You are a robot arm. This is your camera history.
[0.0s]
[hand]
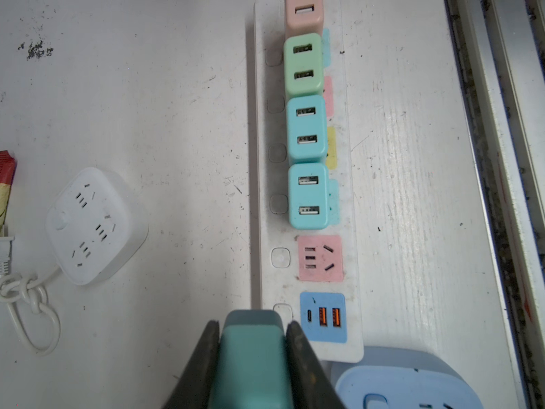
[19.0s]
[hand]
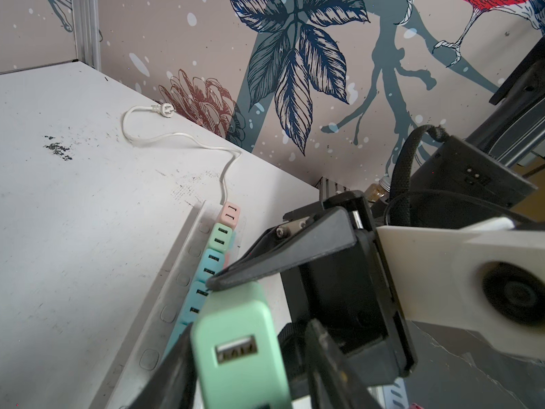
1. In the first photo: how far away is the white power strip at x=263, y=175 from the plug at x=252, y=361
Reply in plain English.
Straight-line distance, the plug at x=252, y=361 to the white power strip at x=263, y=175: 14.3 centimetres.
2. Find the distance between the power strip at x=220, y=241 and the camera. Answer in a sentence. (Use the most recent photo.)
From the lens, the power strip at x=220, y=241 is about 29.1 centimetres away.
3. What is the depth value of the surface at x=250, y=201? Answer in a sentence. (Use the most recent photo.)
The surface at x=250, y=201 is at a depth of 48.2 centimetres.
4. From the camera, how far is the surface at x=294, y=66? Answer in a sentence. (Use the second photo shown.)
Looking through the camera, the surface at x=294, y=66 is about 52.2 centimetres away.
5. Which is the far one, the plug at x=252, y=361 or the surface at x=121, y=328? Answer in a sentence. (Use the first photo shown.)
In terms of distance to the camera, between the plug at x=252, y=361 and the surface at x=121, y=328 the larger belongs to the surface at x=121, y=328.
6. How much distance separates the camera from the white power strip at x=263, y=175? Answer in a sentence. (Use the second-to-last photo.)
The white power strip at x=263, y=175 appears at a camera distance of 20.1 centimetres.
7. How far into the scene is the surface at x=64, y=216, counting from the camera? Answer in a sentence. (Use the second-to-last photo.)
Measured from the camera, the surface at x=64, y=216 is 22.7 centimetres away.
